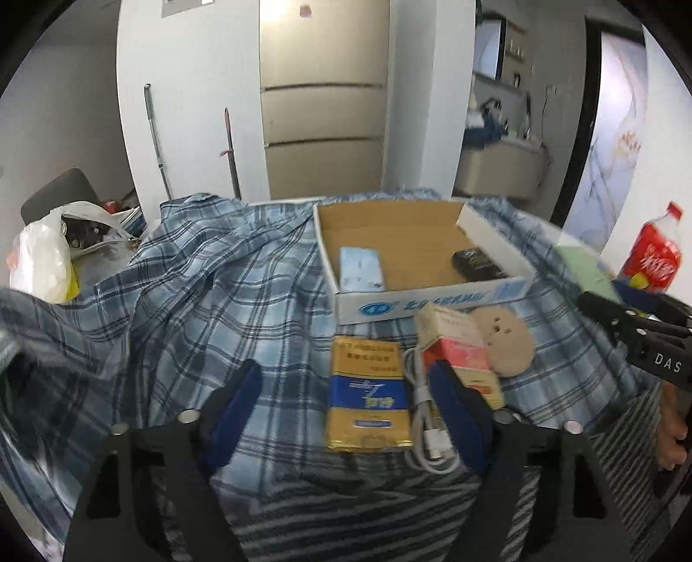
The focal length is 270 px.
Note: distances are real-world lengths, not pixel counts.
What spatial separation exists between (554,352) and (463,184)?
4.850 ft

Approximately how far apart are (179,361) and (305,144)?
102.8 cm

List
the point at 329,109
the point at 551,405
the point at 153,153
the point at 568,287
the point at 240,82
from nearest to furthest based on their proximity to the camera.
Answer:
the point at 551,405
the point at 568,287
the point at 329,109
the point at 240,82
the point at 153,153

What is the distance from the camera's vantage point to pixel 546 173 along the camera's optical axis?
1.43 m

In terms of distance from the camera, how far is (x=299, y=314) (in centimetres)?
23.9

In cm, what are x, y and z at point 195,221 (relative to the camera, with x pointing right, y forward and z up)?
(-22.6, 34.4, 10.5)

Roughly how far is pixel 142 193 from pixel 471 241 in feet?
6.04

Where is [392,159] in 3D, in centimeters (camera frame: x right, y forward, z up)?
(29.8, 153.1, 84.2)

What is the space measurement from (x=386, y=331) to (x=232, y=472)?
7.05 inches

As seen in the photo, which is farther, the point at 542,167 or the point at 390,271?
the point at 542,167

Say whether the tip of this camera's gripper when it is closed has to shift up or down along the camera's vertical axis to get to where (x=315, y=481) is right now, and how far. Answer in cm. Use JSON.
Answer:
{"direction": "down", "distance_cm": 7.3}

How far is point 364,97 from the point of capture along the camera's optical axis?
2.885 ft

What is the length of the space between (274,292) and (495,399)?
22.5 centimetres

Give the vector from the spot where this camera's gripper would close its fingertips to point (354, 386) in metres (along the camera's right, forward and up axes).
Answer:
(0.006, 0.044, -0.030)

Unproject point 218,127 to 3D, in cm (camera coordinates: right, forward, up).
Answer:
(-72.7, 117.5, 93.8)

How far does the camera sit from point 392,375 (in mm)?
186

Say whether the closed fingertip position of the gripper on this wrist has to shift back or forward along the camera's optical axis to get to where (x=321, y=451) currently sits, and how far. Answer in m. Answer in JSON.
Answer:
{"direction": "forward", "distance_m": 0.026}

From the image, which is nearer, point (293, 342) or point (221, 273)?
point (293, 342)

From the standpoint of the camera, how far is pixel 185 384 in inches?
7.41

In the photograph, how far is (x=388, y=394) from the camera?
0.571ft

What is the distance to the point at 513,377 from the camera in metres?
0.20

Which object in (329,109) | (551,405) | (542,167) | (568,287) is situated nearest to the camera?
(551,405)

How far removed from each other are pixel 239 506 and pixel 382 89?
125.4cm

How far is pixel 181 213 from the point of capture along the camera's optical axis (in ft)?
1.10

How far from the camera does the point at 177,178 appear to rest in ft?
4.25

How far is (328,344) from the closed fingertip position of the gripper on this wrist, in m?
0.10

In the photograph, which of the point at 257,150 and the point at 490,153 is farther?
the point at 257,150
